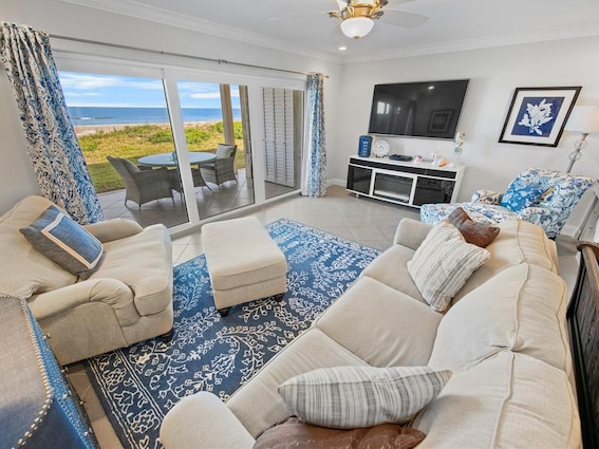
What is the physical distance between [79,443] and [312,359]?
0.87 meters

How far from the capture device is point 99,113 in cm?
246

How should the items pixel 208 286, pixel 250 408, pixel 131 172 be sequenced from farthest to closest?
pixel 131 172, pixel 208 286, pixel 250 408

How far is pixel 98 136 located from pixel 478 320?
336 cm

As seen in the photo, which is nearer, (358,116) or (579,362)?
(579,362)

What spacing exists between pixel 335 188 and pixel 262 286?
364 cm

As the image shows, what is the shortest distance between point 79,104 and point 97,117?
17 cm

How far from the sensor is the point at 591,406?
2.83 feet

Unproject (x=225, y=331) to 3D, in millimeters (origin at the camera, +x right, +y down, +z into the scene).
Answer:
(-542, 781, 1856)

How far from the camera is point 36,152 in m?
2.00

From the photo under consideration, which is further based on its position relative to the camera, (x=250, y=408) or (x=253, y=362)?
(x=253, y=362)

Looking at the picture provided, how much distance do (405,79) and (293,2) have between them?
2480 mm

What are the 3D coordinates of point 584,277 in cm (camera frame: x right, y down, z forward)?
(148, 28, 134)

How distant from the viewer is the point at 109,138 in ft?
8.59

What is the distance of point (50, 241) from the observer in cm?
158

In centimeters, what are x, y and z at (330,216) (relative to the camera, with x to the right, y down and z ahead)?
(47, -13, 390)

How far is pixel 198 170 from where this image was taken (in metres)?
3.42

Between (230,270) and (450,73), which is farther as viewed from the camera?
(450,73)

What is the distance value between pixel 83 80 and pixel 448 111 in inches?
173

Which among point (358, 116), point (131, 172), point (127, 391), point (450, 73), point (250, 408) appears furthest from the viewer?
point (358, 116)

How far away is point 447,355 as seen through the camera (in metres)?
1.01

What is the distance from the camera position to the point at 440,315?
1.42 m

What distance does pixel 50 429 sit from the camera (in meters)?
0.77
